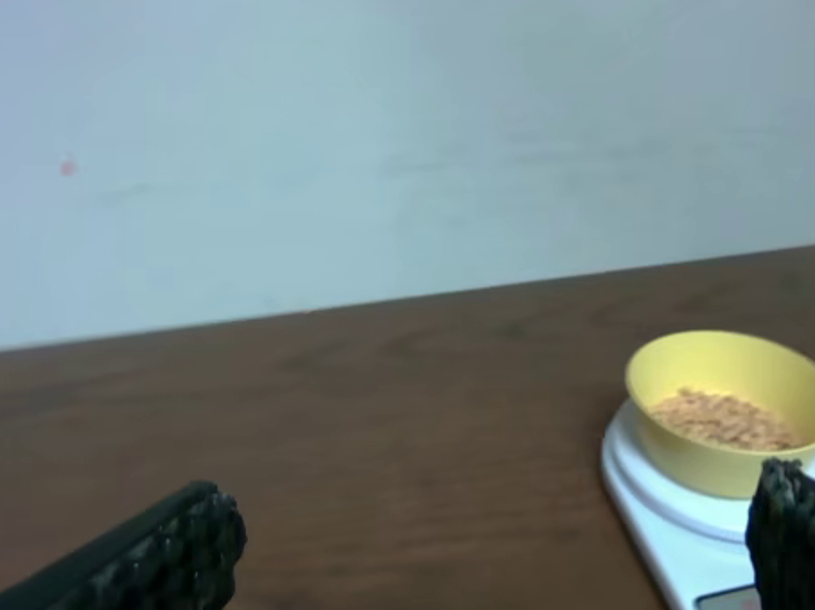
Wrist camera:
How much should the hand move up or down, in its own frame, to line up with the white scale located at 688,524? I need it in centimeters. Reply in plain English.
For the arm to point straight at the white scale located at 688,524, its up/down shift in the gripper frame is 18 centimeters down.
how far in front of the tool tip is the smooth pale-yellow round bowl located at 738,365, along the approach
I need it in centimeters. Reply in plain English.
Looking down the gripper's axis, the fingertips are behind the smooth pale-yellow round bowl located at 738,365 by 26 centimeters.
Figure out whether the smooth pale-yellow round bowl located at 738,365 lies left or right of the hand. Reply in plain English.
Relative to the gripper, the smooth pale-yellow round bowl located at 738,365 is on the right.
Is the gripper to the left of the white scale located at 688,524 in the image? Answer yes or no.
yes
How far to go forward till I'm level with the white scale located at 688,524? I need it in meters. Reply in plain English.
The approach depth from the fingertips to the white scale located at 688,524 is about 0.16 meters.
